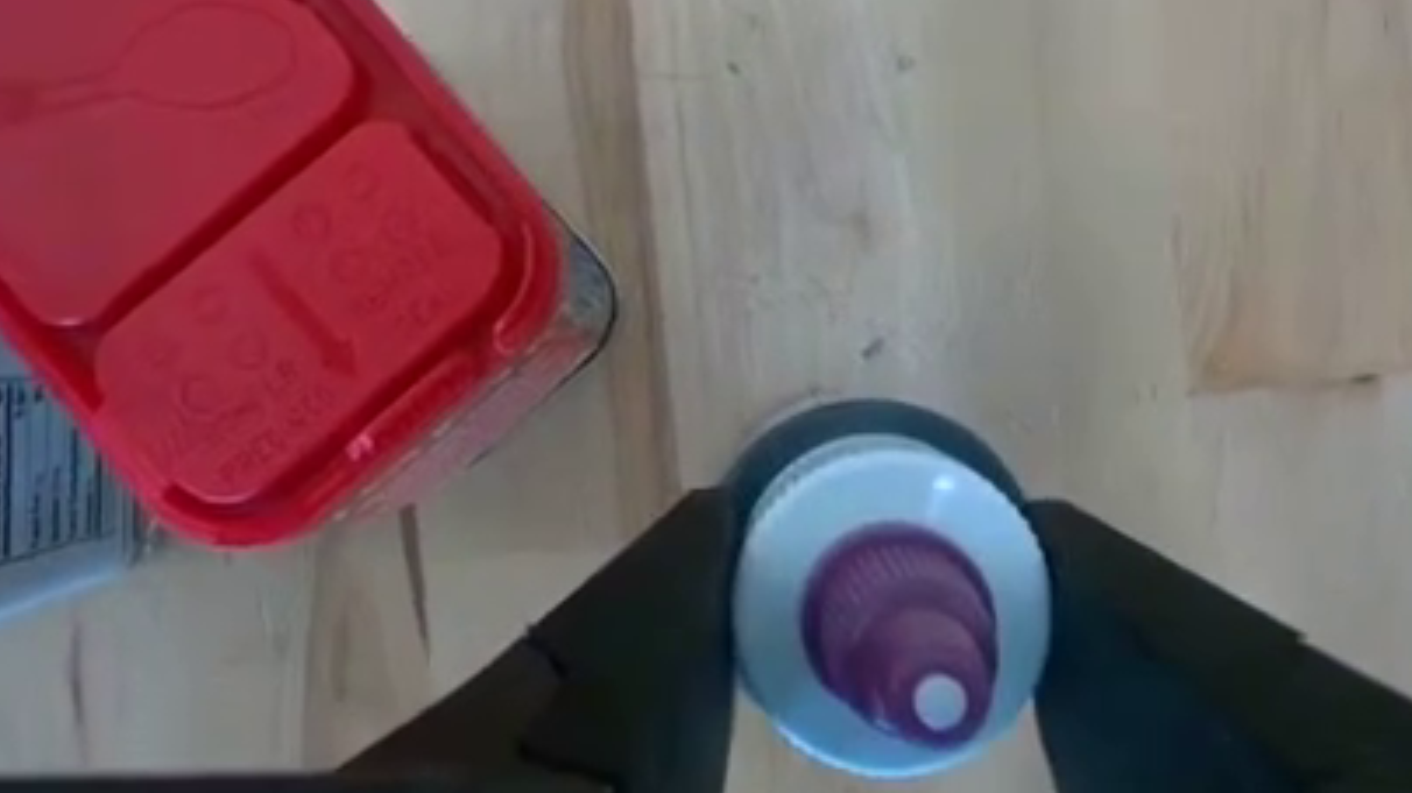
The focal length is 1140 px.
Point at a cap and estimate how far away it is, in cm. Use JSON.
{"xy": [179, 158], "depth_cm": 10.5}
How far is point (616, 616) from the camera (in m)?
0.078
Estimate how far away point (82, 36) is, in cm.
10.5
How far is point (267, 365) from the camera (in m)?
0.105
